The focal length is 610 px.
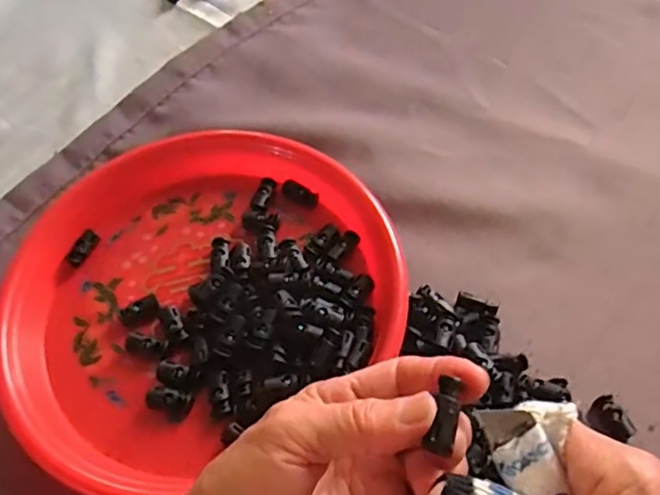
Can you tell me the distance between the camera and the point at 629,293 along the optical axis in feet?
1.30

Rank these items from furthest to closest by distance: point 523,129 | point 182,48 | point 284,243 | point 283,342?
1. point 182,48
2. point 523,129
3. point 284,243
4. point 283,342

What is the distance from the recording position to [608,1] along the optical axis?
0.55 meters

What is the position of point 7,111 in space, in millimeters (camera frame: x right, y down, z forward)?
(-272, -115, 523)

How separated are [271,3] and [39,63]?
0.21 m

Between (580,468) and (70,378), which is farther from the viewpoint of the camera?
(70,378)

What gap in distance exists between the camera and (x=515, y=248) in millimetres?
425

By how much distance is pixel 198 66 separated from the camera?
51.5cm

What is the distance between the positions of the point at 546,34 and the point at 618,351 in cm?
30.0

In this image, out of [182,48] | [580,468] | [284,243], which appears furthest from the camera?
[182,48]

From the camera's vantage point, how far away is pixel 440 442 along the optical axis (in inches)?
8.10

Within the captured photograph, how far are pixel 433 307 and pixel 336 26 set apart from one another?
0.28 m

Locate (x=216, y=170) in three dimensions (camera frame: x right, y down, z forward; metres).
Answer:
(-0.084, -0.057, 0.454)

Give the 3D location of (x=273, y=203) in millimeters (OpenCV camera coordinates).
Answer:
(-42, -33, 456)

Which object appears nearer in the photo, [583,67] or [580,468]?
[580,468]

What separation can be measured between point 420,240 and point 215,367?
0.541ft

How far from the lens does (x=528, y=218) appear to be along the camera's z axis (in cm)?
43.5

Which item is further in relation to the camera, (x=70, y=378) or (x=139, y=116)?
(x=139, y=116)

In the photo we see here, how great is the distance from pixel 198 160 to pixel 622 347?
31.8 centimetres

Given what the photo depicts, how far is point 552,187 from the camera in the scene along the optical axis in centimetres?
44.3

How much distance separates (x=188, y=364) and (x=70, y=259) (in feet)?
0.41

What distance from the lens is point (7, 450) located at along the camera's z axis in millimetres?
393

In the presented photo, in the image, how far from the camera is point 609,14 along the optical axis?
541 millimetres
